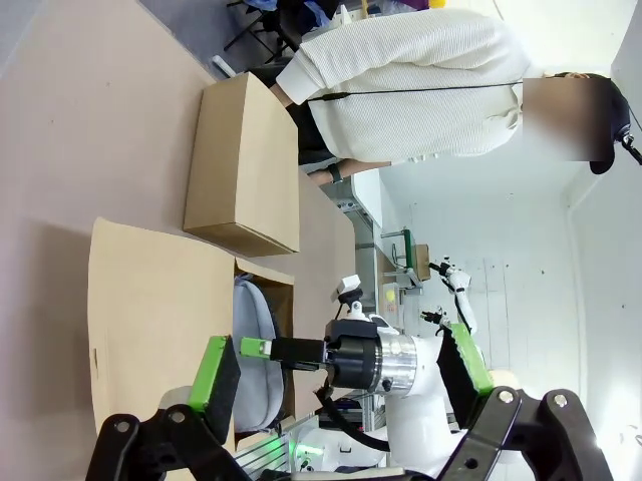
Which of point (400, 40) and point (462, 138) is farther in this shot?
point (462, 138)

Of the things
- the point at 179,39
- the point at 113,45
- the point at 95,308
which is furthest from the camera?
the point at 179,39

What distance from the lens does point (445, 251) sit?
369.6 centimetres

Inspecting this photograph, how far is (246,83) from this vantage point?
48.7 cm

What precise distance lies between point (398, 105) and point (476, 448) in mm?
813

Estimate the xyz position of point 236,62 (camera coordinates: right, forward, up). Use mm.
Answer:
(-526, 2021, 1137)

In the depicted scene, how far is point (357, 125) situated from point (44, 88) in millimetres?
695

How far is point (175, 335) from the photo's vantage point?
1.065 feet

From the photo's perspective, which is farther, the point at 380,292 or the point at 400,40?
the point at 380,292

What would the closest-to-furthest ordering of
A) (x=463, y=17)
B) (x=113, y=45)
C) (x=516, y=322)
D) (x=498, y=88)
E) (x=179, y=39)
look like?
(x=113, y=45) → (x=463, y=17) → (x=498, y=88) → (x=179, y=39) → (x=516, y=322)

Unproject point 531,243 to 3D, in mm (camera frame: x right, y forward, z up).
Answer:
(2189, 3362, 29)

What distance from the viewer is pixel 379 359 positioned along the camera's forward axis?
17.49 inches

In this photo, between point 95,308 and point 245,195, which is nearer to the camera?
point 95,308

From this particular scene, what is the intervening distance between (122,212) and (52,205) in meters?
0.096

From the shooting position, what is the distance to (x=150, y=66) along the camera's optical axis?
1.361ft

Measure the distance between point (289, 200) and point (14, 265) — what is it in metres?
0.420

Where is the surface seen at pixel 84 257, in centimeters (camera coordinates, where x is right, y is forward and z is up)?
(-24.2, 31.8, -1.1)

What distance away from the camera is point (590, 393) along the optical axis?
8.260 ft

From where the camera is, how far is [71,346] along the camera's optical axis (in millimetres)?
288

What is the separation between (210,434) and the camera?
0.285 feet

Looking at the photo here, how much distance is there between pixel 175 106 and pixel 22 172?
0.260 meters

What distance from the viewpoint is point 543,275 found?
321.4 centimetres

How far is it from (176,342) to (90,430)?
14.2cm
